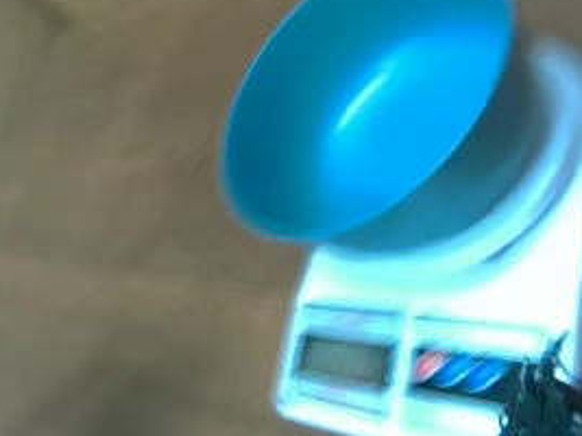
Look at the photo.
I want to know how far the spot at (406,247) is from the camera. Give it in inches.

13.2 inches

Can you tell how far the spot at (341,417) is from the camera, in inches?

14.8 inches

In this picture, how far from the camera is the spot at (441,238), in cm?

33.7 centimeters

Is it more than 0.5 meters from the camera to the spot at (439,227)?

no

